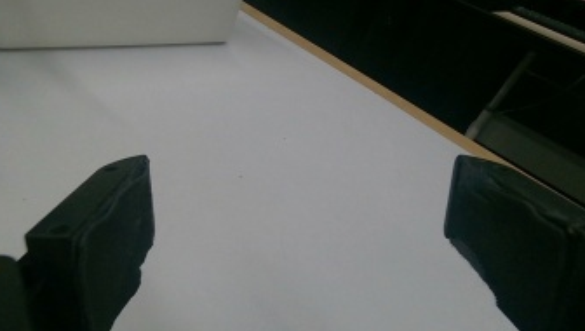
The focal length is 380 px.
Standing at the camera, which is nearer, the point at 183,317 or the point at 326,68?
the point at 183,317

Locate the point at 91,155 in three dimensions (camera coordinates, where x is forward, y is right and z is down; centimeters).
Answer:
(24.1, -13.3, -0.6)

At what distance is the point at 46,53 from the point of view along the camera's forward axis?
31.4 centimetres

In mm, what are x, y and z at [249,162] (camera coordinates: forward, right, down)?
(296, -34, -2)

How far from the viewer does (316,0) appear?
154.4 cm

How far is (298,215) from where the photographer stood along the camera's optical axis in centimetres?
26.8

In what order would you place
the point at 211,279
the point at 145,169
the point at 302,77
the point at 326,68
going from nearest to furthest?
the point at 145,169 < the point at 211,279 < the point at 302,77 < the point at 326,68

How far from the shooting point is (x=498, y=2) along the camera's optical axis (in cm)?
149.7

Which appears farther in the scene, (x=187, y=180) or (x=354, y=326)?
(x=187, y=180)

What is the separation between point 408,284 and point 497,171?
0.186m

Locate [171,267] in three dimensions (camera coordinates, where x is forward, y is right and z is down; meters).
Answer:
(0.201, -0.065, 0.055)

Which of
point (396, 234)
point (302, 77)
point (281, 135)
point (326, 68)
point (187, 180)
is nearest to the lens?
point (187, 180)

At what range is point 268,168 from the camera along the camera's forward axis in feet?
0.981

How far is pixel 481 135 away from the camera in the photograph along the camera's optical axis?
168.2cm

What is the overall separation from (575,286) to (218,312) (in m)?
0.159

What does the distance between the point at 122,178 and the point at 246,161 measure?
0.213m

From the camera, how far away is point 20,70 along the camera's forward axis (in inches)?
11.15

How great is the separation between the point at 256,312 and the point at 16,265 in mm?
153

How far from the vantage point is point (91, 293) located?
65mm

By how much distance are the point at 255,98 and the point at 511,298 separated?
0.325 metres

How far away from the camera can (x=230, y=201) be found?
255 millimetres

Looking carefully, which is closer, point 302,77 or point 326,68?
point 302,77
